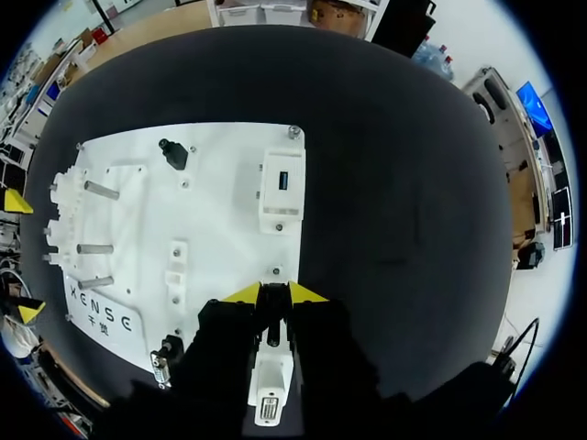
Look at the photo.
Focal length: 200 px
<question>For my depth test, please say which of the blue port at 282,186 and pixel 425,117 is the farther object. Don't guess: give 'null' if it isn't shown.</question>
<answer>pixel 425,117</answer>
